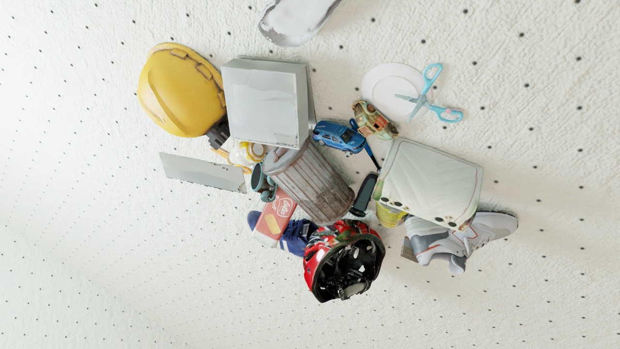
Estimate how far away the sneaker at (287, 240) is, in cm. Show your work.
Edge pixels: (247, 214), (309, 240)
True span across the view ≈ 18.7 cm
Span in the image = √((309 - 247)² + (240 - 214)²) = 67 px
Focal length ≈ 440 px
Depth = focal length × true span / span in the image = 440 × 18.7 / 67 = 122.8 cm
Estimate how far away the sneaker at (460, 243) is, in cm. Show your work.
Edge pixels: (406, 232), (518, 226)
True span across the view ≈ 24.0 cm
Span in the image = √((518 - 406)² + (232 - 226)²) = 112 px
Depth = focal length × true span / span in the image = 440 × 24.0 / 112 = 94.3 cm
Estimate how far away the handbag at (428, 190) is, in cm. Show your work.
Edge pixels: (382, 166), (479, 200)
True span across the view ≈ 20.8 cm
Span in the image = √((479 - 382)² + (200 - 166)²) = 103 px
Depth = focal length × true span / span in the image = 440 × 20.8 / 103 = 88.9 cm
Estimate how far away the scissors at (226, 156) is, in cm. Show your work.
Edge pixels: (212, 148), (247, 174)
True span across the view ≈ 11.6 cm
Span in the image = √((247 - 212)² + (174 - 148)²) = 44 px
Depth = focal length × true span / span in the image = 440 × 11.6 / 44 = 116.0 cm
